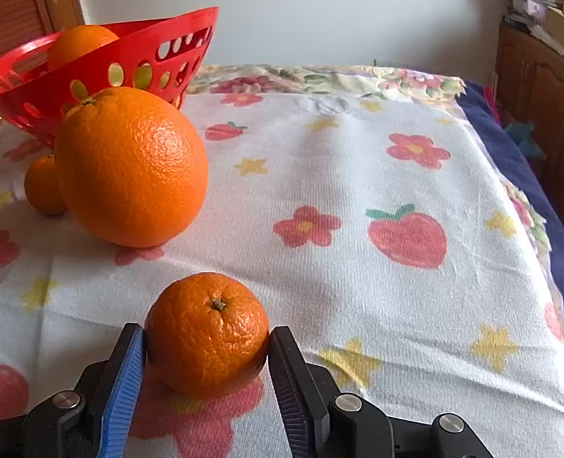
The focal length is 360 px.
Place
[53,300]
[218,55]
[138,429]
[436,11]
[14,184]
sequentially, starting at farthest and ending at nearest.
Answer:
[218,55] → [436,11] → [14,184] → [53,300] → [138,429]

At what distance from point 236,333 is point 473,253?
0.15 meters

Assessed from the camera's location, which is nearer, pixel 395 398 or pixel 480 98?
pixel 395 398

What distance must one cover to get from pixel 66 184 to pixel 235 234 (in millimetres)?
93

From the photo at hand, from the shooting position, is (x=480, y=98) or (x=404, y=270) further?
(x=480, y=98)

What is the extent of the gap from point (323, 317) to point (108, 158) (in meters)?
0.12

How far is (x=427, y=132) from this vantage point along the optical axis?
0.29 metres

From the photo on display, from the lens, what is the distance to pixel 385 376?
0.13 meters

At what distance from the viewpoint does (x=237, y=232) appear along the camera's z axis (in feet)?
0.64

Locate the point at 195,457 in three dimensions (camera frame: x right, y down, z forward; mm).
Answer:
(-27, 82, 106)

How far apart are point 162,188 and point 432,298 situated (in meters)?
0.14

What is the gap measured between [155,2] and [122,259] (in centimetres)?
215.0

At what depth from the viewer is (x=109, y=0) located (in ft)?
5.55

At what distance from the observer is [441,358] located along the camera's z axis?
0.14m

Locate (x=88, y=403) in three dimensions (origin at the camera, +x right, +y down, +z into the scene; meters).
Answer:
(-0.045, 0.043, 0.069)

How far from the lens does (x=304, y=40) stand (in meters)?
1.82

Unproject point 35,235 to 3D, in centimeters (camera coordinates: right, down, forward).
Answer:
(-16.0, 0.4, 19.4)

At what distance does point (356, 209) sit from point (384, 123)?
0.437 feet

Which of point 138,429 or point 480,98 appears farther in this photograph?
point 480,98

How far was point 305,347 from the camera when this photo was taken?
0.14m

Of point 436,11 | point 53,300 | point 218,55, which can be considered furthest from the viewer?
point 218,55

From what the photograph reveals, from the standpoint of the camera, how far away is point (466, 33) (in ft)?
5.28

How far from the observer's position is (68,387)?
12.1 centimetres
